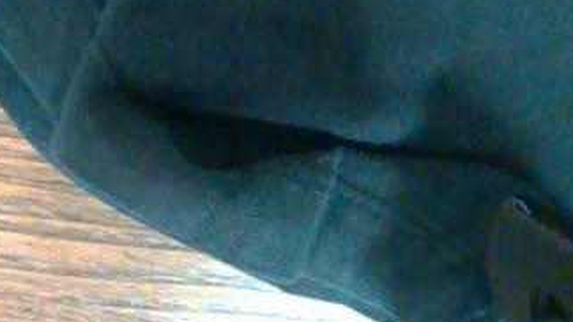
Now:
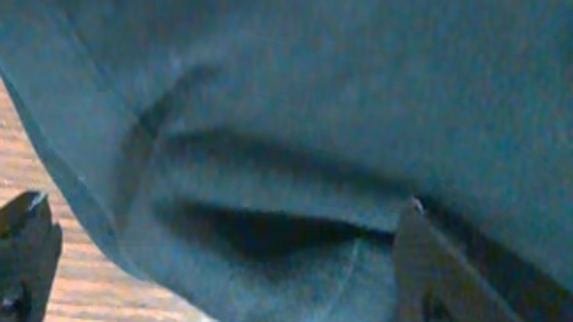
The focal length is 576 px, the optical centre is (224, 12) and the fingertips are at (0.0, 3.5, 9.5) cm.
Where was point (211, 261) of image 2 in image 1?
[158, 166]
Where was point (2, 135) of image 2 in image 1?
out of view
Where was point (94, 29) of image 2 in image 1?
out of view
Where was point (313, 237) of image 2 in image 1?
[285, 142]
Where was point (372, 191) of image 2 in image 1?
[366, 98]
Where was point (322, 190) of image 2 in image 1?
[304, 90]
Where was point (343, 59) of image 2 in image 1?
out of view
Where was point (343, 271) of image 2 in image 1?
[323, 183]
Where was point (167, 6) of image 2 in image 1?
out of view
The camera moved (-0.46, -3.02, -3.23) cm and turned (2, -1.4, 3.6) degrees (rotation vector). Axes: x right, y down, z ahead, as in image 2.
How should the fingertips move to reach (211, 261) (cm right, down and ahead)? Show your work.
Same point in image 1: (158, 166)
Lens distortion: small
Without the rotation = (158, 166) rotated by (-2, 1.4, -3.6) degrees = (182, 191)
Parallax in y = 191 - 261 = -70 px
Pixels from centre = 191 - 12 = 179 px
Depth = (focal length * move down - pixels from centre * move ahead) / parallax = (576 * (-3.02) - 179 * (-3.23)) / (-70) = (-1739.52 - (-578.17)) / (-70) = -1161.35 / (-70) = 16.6 cm
Right of the camera = (x - centre x) * depth / focal length = (211 - 224) * 16.6 / 576 = -0.4 cm
Down from the camera = (y - centre y) * depth / focal length = (261 - 12) * 16.6 / 576 = 7.2 cm
Offset = (right, down, depth) - fingertips = (-0.4, 7.2, 16.6) - (0.0, 3.5, 9.5) = (-0.4, 3.7, 7.1) cm
Between the fingers? no
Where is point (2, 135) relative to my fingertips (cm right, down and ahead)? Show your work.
Same point in image 1: out of view, so can't triangulate
Estimated depth ~ 16.3 cm
Right of the camera = (x - centre x) * depth / focal length = (2 - 224) * 16.3 / 576 = -6.3 cm
Down from the camera = (y - centre y) * depth / focal length = (135 - 12) * 16.3 / 576 = 3.5 cm
Offset = (right, down, depth) - fingertips = (-6.3, 3.5, 16.3) - (0.0, 3.5, 9.5) = (-6.3, 0.0, 6.8) cm
Between the fingers? no
